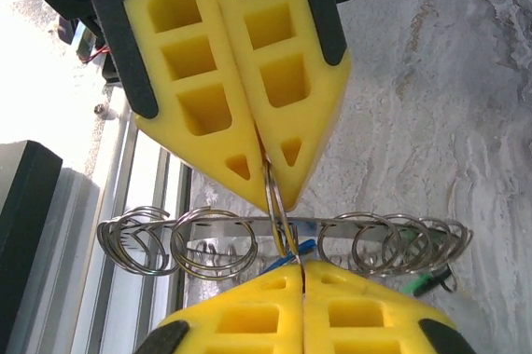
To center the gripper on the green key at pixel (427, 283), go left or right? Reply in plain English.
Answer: Right, that's it.
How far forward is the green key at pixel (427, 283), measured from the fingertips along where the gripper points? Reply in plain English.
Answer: Still 92 mm.
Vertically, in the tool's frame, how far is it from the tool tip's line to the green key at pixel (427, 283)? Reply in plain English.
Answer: Go 97 mm down.
